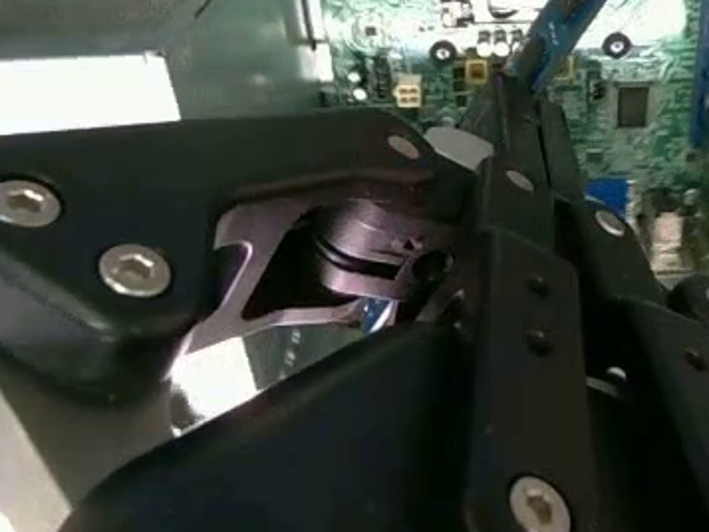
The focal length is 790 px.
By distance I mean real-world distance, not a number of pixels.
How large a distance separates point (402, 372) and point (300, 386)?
0.01 meters

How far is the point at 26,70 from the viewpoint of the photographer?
0.20 metres

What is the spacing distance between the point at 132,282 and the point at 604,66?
29.4cm

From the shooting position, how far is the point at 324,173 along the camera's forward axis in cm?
10.3

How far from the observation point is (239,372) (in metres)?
0.26

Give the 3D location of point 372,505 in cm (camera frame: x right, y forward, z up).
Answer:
(0.2, 7.0, -2.0)

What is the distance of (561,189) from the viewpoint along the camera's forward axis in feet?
0.43

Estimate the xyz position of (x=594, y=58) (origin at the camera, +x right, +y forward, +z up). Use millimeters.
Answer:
(103, 323, 89)

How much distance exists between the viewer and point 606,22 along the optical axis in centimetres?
31.3

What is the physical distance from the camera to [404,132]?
12.0 cm

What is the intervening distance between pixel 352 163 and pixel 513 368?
4.0 cm

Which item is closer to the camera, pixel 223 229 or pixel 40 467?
pixel 40 467

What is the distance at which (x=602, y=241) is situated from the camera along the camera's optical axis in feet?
0.39

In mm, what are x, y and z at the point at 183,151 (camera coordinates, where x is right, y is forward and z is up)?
(-20, 94, 14)

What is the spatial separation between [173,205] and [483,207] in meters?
0.04

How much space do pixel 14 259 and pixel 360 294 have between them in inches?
2.06

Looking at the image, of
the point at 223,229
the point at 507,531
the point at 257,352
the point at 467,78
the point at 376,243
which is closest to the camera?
the point at 507,531

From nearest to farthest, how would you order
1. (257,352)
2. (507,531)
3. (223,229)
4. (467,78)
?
(507,531) → (223,229) → (257,352) → (467,78)

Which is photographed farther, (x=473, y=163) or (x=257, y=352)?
(x=257, y=352)

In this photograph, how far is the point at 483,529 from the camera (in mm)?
63

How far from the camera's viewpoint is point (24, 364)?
78 millimetres

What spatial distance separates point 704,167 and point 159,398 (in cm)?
29.9

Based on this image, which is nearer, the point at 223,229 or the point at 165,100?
the point at 223,229
